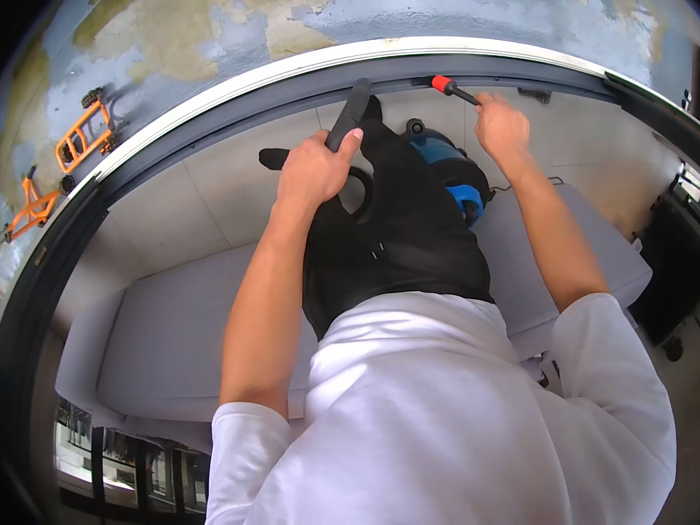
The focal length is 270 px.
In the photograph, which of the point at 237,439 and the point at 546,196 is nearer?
the point at 237,439

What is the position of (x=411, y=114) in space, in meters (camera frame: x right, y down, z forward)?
(0.232, -0.594, 0.936)

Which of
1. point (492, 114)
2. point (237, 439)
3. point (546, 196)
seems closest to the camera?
point (237, 439)

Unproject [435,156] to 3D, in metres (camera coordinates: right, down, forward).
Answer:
(0.286, -0.364, 0.833)

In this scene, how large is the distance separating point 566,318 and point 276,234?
33.0 cm

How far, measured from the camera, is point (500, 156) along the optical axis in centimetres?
32.1

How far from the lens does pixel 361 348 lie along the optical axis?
0.28m

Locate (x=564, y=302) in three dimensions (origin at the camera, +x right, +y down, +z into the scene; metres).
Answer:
(0.266, 0.048, 0.253)

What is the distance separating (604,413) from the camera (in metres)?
0.10

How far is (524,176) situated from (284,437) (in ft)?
1.40

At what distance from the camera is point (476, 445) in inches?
5.04

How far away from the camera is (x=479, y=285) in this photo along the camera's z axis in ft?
1.27

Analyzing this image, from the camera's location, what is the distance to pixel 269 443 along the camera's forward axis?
0.680 feet

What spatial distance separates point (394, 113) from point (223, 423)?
107.2cm

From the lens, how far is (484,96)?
32.3 cm

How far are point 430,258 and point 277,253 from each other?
25.0cm

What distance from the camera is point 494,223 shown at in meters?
0.84

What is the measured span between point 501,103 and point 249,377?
495 millimetres

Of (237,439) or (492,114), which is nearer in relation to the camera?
(237,439)

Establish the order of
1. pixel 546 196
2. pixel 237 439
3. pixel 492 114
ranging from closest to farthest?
pixel 237 439 → pixel 546 196 → pixel 492 114

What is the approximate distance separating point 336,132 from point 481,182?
2.142 feet

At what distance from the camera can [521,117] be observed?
30.3 centimetres
